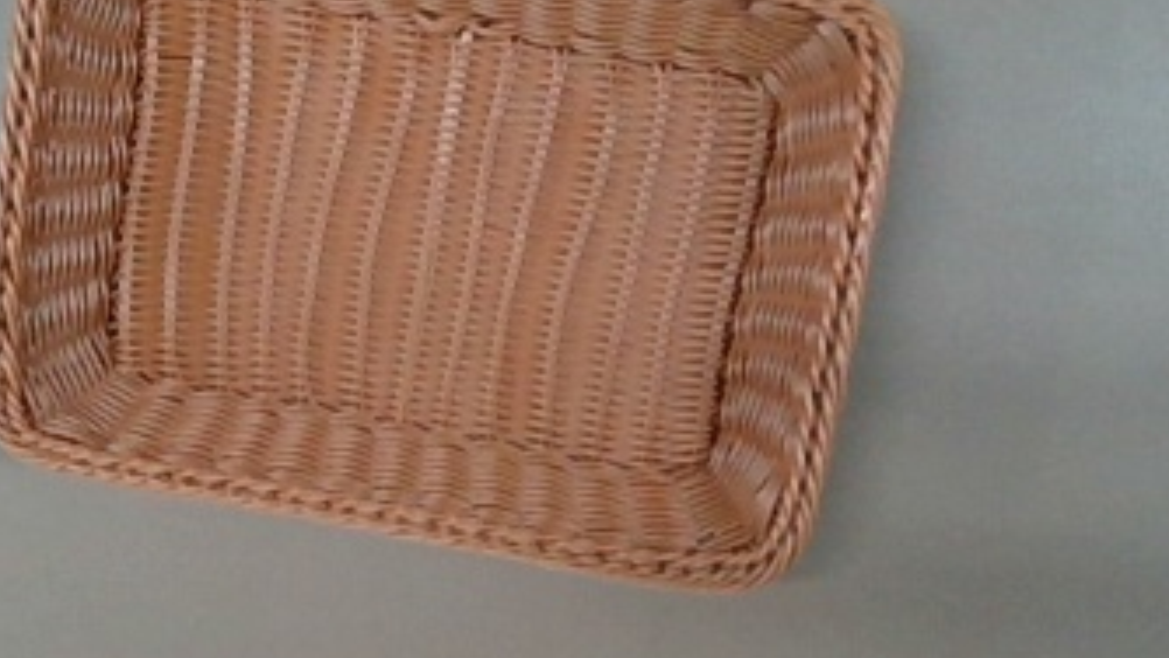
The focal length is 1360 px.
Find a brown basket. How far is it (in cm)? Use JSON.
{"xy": [435, 222], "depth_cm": 59.1}
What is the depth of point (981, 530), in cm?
60.4
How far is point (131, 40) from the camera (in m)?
0.584
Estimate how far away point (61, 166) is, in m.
0.560
